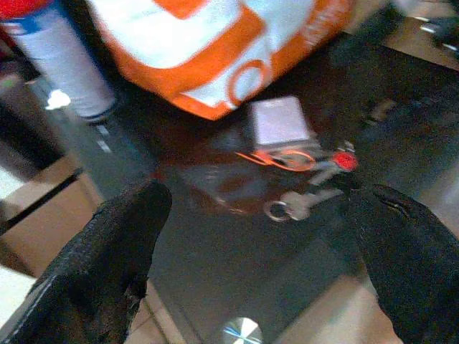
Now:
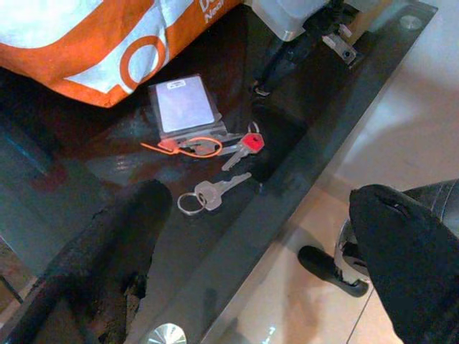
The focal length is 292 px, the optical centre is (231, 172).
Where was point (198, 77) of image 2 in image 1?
[295, 98]
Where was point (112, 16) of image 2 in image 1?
[229, 42]
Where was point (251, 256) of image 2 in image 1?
[335, 272]
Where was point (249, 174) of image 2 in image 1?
[341, 191]
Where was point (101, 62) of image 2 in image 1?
[213, 81]
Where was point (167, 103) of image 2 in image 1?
[265, 119]
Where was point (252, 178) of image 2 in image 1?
[343, 195]
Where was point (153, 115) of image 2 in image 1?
[250, 130]
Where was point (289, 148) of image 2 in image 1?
[384, 170]
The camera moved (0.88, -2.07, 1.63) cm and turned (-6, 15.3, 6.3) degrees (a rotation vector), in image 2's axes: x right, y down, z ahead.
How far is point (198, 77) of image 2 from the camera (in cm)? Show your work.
In image 1: (295, 98)
Lens distortion: small
Corrected for the turn = (295, 98) rotated by (6, -15.3, -6.3) degrees = (207, 64)
Parallax in y = 64 - 77 = -13 px
Pixels from centre = 64 - 172 = -108 px
Depth = (focal length * move down - pixels from centre * move ahead) / parallax = (292 * (-2.07) - (-108) * 1.63) / (-13) = (-604.44 - (-176.04)) / (-13) = -428.4 / (-13) = 33.0 cm
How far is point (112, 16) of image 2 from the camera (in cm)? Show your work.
In image 1: (229, 42)
Lens distortion: small
Corrected for the turn = (229, 42) rotated by (6, -15.3, -6.3) degrees = (129, 2)
Parallax in x = 129 - 112 = 17 px
Pixels from centre = 129 - 231 = -102 px
Depth = (focal length * move right - pixels from centre * move ahead) / parallax = (292 * 0.88 - (-102) * 1.63) / 17 = (256.96 - (-166.26)) / 17 = 423.22 / 17 = 24.9 cm
